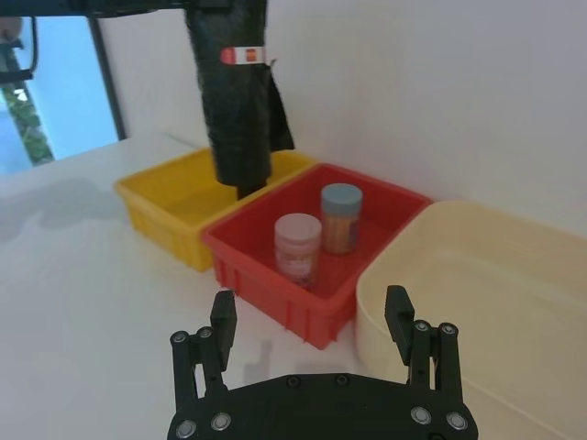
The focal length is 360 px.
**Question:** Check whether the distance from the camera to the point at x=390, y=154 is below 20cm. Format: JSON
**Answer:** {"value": false}

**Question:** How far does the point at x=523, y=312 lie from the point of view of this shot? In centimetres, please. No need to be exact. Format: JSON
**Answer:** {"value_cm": 40}

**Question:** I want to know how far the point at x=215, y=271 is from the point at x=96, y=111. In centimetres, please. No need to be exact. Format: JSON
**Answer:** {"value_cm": 80}

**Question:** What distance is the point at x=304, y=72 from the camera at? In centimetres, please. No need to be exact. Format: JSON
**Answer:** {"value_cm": 52}

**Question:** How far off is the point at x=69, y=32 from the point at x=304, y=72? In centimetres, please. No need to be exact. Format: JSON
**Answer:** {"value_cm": 75}

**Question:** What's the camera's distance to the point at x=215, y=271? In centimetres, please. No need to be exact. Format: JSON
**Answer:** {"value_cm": 41}

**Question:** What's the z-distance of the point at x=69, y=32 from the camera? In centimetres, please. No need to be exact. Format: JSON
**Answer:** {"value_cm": 91}

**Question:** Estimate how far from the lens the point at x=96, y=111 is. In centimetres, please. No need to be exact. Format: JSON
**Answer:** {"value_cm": 98}

